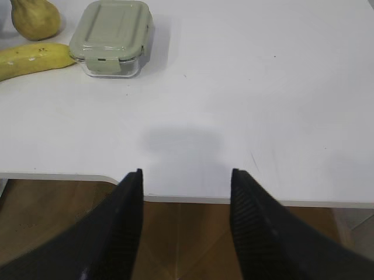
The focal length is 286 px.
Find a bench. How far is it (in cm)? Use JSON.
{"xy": [281, 87], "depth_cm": 43.2}
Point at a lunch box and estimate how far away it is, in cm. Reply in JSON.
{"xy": [111, 35], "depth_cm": 39.4}
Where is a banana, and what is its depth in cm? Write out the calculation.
Pixel: (32, 59)
Edges: (31, 44), (38, 71)
Span in pixels = √((38 − 31)² + (71 − 44)²) = 28 px
True span ≈ 4.2 cm
Depth = focal length × true span / span in pixels = 286 × 4.2 / 28 = 42.9 cm
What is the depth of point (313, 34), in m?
0.514
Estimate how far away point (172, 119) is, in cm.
39.4
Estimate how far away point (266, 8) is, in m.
0.563
